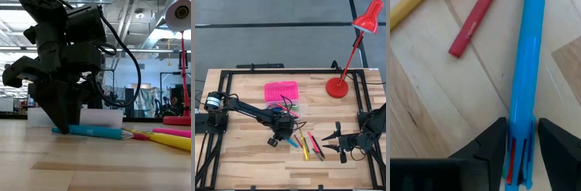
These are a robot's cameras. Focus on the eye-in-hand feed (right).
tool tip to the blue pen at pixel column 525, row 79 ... 3.9 centimetres
